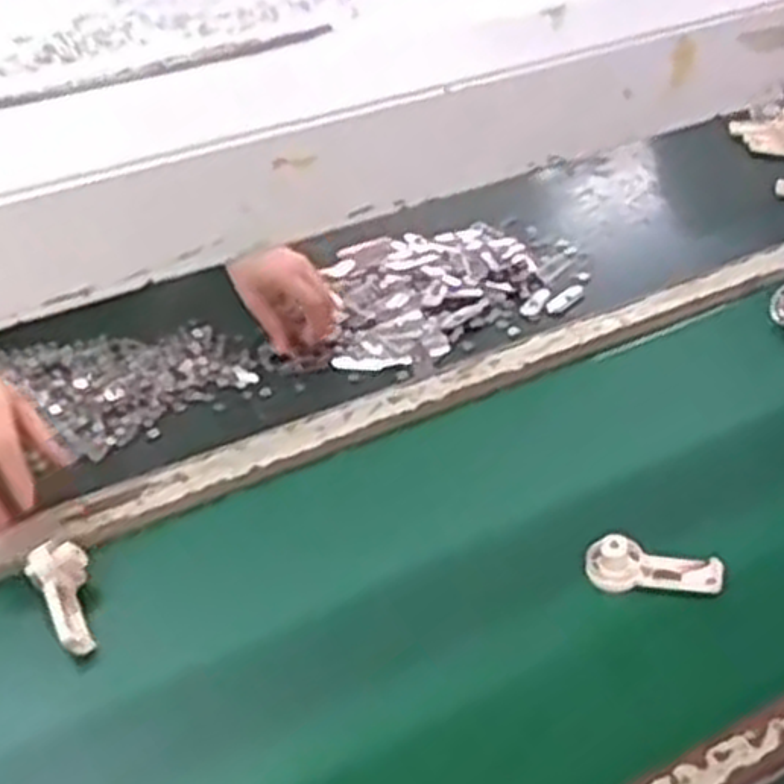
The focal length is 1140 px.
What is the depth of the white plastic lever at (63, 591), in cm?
79.7
